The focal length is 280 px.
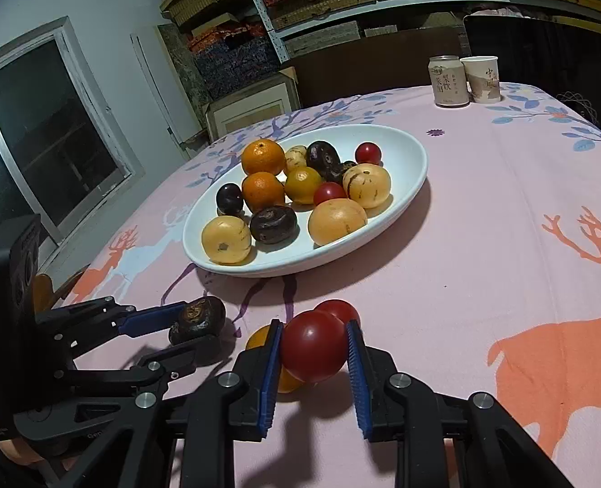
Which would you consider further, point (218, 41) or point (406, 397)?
point (218, 41)

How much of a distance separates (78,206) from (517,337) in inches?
62.94

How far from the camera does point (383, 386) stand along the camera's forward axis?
71mm

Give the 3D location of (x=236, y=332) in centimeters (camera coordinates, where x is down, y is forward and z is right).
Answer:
(6.4, 19.5, -4.8)

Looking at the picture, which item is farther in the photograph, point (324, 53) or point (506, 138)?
point (324, 53)

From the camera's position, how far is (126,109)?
3.841 feet

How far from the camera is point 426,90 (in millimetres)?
478

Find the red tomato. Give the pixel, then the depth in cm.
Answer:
[314,348], 9.9 cm

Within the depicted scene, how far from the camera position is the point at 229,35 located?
4.453 feet

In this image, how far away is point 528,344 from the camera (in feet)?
0.342

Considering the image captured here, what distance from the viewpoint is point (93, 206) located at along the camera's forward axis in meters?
1.147

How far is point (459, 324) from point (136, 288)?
13.18 inches

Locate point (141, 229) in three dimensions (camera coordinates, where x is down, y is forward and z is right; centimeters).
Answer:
(-2.9, 42.9, -27.7)

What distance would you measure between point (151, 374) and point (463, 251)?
20.9 cm

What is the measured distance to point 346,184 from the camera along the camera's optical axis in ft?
0.721

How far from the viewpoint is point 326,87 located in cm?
122.9

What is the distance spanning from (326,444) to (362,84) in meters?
1.383

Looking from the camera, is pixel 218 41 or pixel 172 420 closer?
pixel 172 420
